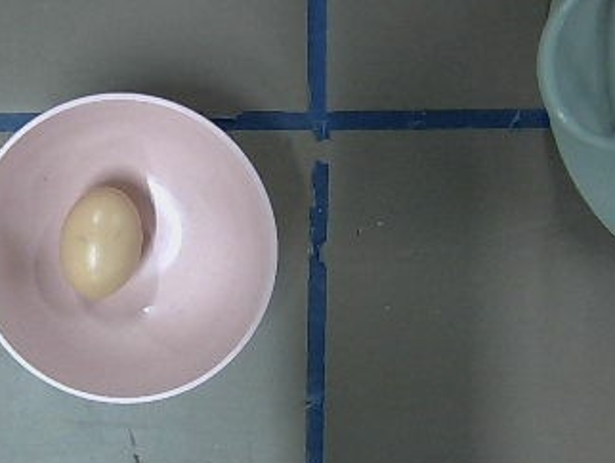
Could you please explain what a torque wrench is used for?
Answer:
A torque wrench is used to tighten bolts or nuts to a specific torque.
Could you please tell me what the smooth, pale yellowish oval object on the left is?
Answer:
It looks like an egg.
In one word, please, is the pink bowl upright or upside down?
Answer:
Upright
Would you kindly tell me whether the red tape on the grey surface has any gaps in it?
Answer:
There is a gap in the tape just below where the lines meet, but the tape is blue rather than red.
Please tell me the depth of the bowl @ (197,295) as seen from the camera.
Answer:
around 46.5 centimeters
